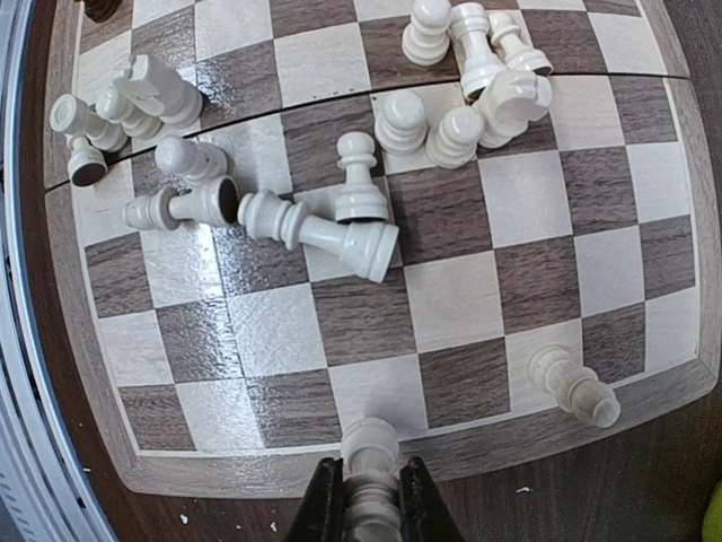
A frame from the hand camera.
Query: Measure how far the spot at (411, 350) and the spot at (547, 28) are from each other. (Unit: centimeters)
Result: 12.9
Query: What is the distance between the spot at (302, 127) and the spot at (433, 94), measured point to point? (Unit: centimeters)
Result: 4.5
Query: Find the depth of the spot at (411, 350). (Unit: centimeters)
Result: 12.5
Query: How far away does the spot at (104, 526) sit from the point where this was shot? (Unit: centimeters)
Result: 16.8
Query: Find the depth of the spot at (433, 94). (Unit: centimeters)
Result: 11.7
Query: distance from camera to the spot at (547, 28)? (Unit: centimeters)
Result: 11.3
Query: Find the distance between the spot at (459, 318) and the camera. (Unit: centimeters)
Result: 12.4
